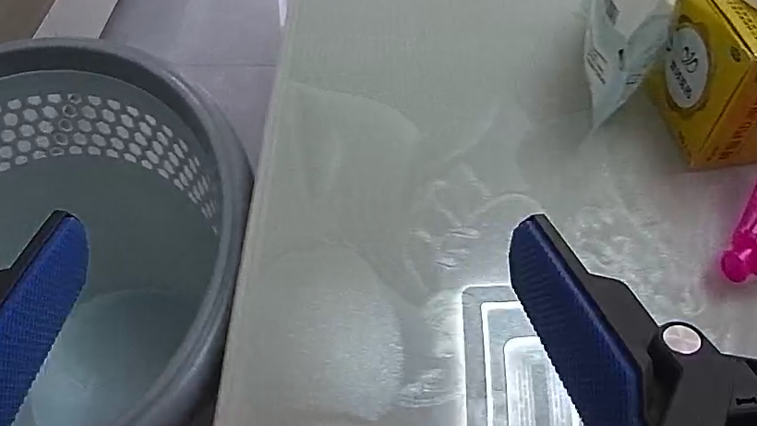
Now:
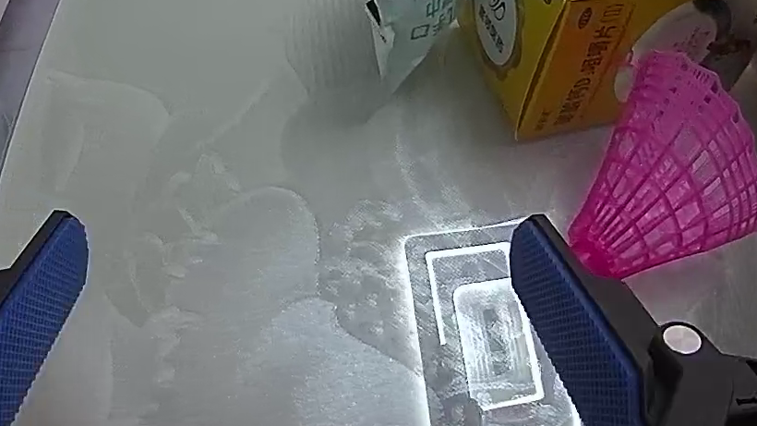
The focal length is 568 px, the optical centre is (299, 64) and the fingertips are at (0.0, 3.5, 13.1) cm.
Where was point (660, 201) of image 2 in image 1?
out of view
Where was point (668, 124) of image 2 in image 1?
out of view
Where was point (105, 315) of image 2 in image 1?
[385, 297]
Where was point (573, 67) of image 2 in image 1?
[743, 113]
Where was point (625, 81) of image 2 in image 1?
out of view
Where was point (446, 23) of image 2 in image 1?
[648, 73]
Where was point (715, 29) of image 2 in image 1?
out of view
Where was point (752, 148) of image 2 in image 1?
out of view
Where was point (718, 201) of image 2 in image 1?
out of view
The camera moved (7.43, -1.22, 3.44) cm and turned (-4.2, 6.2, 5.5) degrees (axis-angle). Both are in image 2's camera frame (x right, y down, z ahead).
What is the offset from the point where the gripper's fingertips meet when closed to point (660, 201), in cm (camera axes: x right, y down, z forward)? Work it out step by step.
Match in image 1: out of view, so can't triangulate
Depth: about 13.3 cm
Right of the camera: about 10.2 cm
Down from the camera: about 3.9 cm
Offset = (right, down, depth) - fingertips = (10.2, 3.9, 13.3) - (0.0, 3.5, 13.1) = (10.2, 0.4, 0.2) cm
Between the fingers? no
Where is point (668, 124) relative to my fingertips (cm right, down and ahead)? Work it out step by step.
Match in image 1: out of view, so can't triangulate
Depth: about 13.7 cm
Right of the camera: about 10.6 cm
Down from the camera: about 1.7 cm
Offset = (right, down, depth) - fingertips = (10.6, 1.7, 13.7) - (0.0, 3.5, 13.1) = (10.6, -1.8, 0.6) cm
Between the fingers? no
